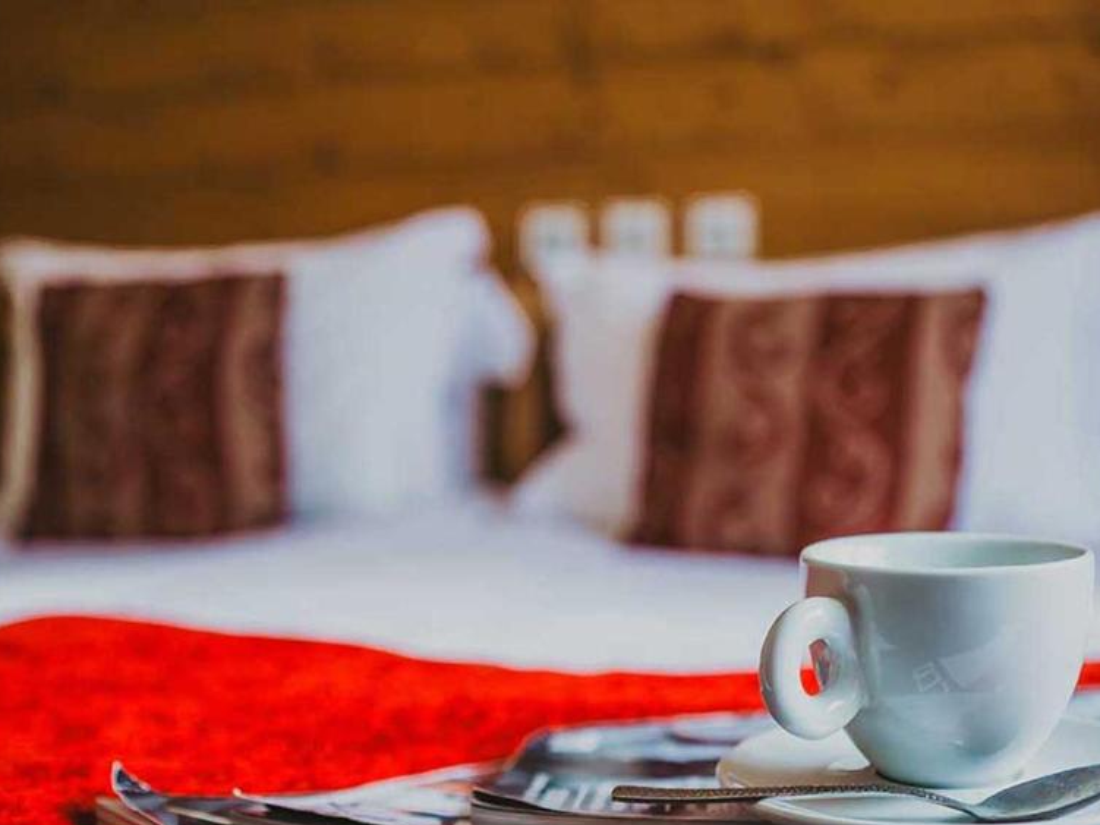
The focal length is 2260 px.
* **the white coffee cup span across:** 95 mm
